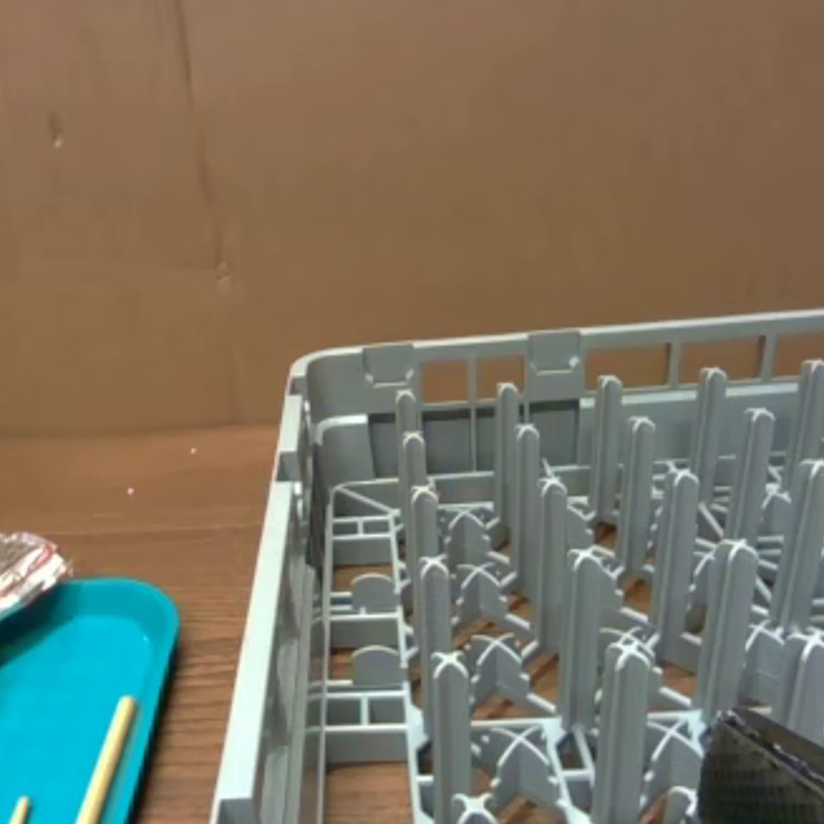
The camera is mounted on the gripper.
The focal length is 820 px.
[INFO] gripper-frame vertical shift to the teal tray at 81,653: 19 cm down
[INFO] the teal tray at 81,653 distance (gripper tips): 33 cm
